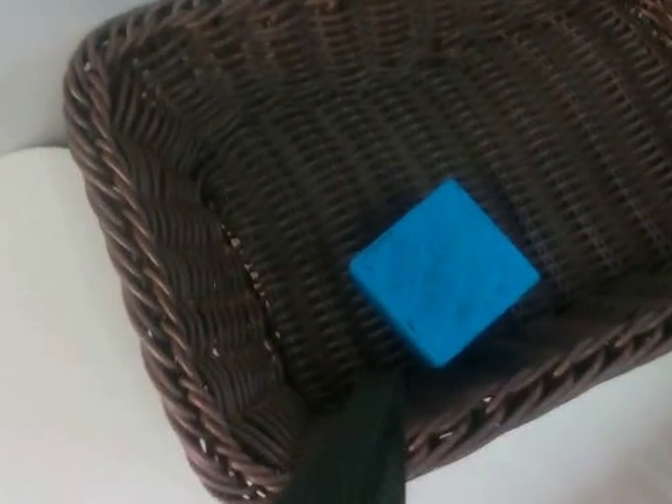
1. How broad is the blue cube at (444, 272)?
roughly 5.0 centimetres
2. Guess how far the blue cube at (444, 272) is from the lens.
28.0 centimetres.
